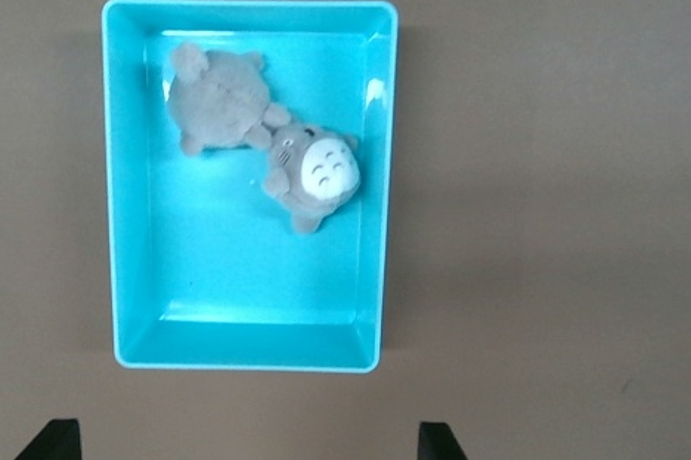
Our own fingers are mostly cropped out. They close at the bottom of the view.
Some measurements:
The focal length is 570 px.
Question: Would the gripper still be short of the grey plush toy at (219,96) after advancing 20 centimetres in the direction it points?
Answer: Yes

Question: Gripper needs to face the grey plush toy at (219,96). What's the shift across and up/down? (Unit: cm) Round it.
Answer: Left: 5 centimetres, up: 16 centimetres

